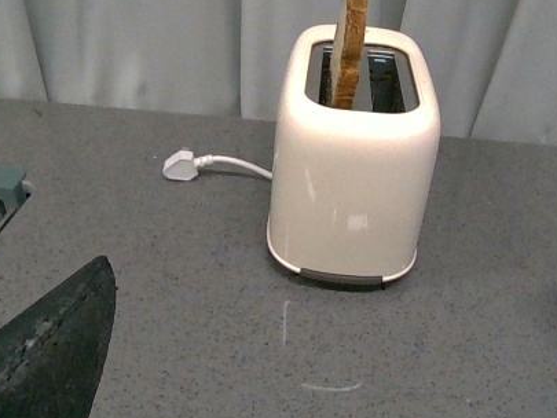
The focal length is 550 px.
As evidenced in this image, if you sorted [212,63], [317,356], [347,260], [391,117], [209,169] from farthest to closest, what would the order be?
[212,63] > [209,169] > [347,260] > [317,356] > [391,117]

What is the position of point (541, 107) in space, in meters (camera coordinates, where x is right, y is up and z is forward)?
(0.331, 0.127, 0.676)

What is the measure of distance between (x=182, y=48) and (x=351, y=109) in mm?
364

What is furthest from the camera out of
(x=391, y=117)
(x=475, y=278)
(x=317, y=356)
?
(x=475, y=278)

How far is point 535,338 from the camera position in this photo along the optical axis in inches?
18.01

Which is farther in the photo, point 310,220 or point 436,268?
point 436,268

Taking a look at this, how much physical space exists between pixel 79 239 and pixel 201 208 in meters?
0.124

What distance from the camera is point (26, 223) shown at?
0.558 m

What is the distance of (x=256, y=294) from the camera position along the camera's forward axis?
0.487 metres

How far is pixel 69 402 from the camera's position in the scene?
0.280 feet

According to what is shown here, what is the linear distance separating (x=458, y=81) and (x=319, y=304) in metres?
0.369

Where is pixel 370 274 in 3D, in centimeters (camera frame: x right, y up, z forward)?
(8.0, -5.6, 47.7)

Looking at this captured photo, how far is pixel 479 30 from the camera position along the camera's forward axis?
64.0cm

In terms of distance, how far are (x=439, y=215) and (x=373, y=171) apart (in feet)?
0.676

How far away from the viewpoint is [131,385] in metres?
0.412

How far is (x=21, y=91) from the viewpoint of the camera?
762mm

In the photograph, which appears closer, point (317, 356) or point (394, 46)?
point (317, 356)

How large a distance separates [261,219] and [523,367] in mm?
274

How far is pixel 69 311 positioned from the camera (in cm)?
8.3

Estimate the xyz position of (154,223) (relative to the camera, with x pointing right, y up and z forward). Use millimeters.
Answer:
(-125, -14, 562)

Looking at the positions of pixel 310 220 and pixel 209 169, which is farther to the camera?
pixel 209 169

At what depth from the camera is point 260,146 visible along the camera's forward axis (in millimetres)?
684

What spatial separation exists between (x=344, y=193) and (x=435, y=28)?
320 mm
